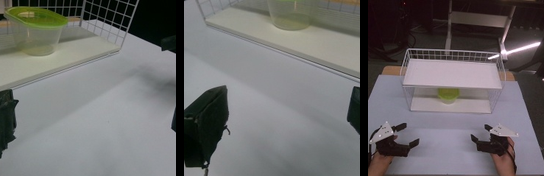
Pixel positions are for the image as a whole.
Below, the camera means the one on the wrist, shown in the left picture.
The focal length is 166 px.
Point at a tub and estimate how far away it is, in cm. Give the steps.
Pixel: (36, 31)
Endpoints: (10, 21), (58, 40)
Size in the image = √((58 − 10)² + (40 − 21)²) = 52 px
Physical size ≈ 8.7 cm
Distance from the camera = focal length × physical size / size in the image = 166 × 8.7 / 52 = 27.8 cm
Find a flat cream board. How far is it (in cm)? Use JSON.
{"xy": [11, 72], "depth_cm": 25.0}
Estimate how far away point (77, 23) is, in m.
0.577
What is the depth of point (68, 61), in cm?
31.8
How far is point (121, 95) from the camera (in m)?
0.288
